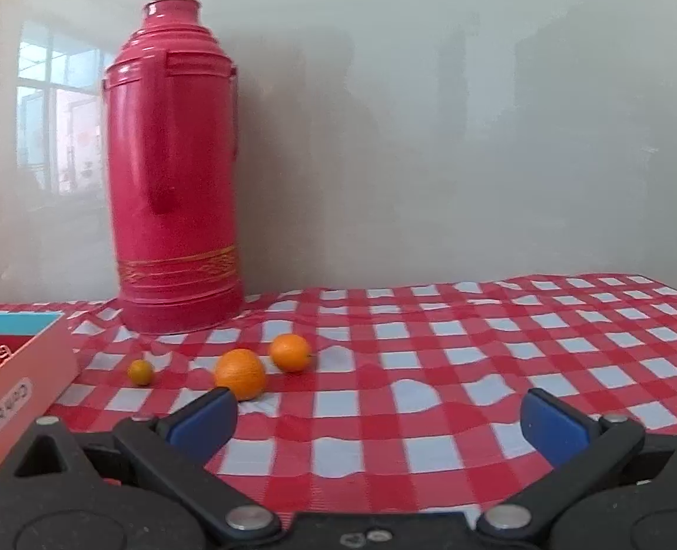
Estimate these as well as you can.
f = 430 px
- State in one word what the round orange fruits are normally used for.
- Eating
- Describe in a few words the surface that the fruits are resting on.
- A checked cloth
- Judging by depth only, is point x=464, y=327 nearer to the viewer than point x=654, y=239? Reply YES or NO.
- YES
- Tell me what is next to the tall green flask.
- The tall flask is red or pinkish-red, not green, and some round orange fruits are near it.
